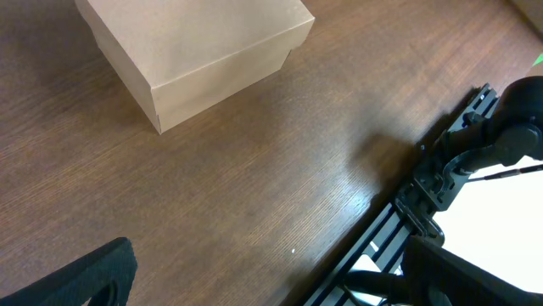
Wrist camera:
Input: The spot at (393, 142): how much farther than the spot at (331, 287)?
Output: 114 mm
Input: Check whether the distance from the camera to the spot at (511, 161) exceeds 200 mm.
Output: yep
Input: Distance from the spot at (210, 235) to the spot at (511, 161)?
Output: 364 mm
Input: How far is the spot at (235, 195) from where the picture was taken?
Output: 322 mm
Input: In this photo, does the spot at (210, 235) lie less than 200 mm from the point the shot was taken from?
Output: nope
